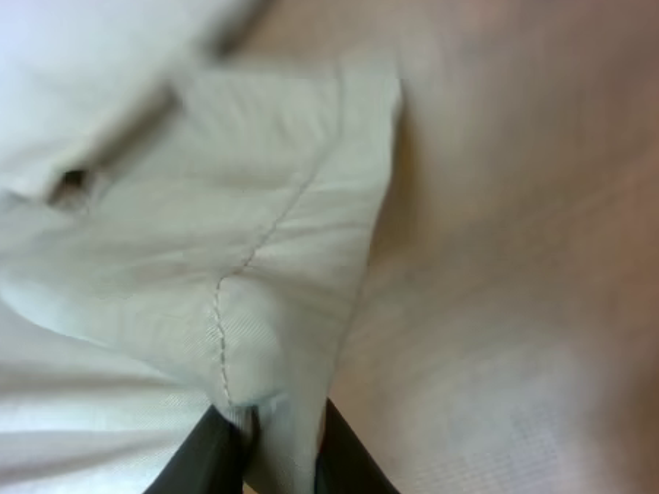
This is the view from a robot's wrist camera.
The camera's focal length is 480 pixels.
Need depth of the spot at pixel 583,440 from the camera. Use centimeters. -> Approximately 28.1 cm
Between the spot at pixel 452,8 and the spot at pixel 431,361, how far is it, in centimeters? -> Approximately 19.9 cm
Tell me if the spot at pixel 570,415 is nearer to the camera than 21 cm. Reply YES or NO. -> NO
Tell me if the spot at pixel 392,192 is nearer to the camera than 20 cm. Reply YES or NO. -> NO
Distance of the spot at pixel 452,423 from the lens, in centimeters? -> Approximately 29.3 cm
